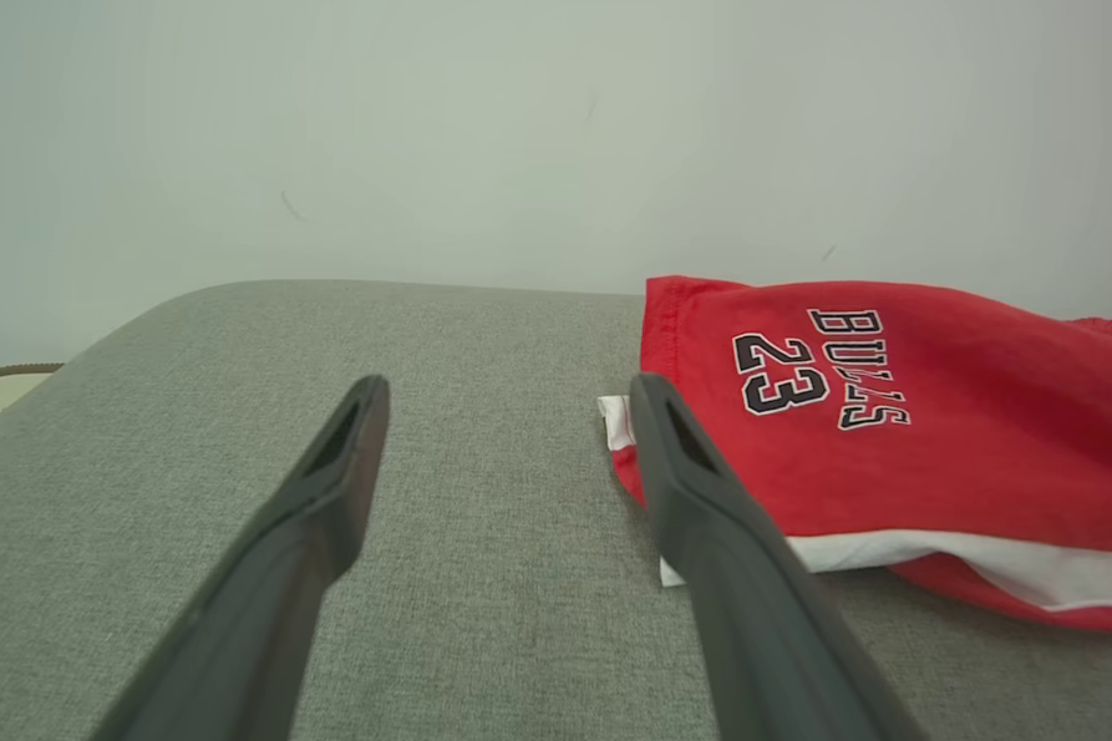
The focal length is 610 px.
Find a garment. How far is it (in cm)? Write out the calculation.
Location: (996, 448)
Endpoints: (967, 600), (973, 295)
Apparent size = sqrt((973 - 967)**2 + (600 - 295)**2) = 305 px
Actual size ~ 11.0 cm
Depth = focal length * actual size / apparent size = 610 * 11.0 / 305 = 22.0 cm
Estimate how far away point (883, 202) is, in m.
0.573
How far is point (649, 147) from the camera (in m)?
0.572
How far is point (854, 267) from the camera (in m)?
0.602
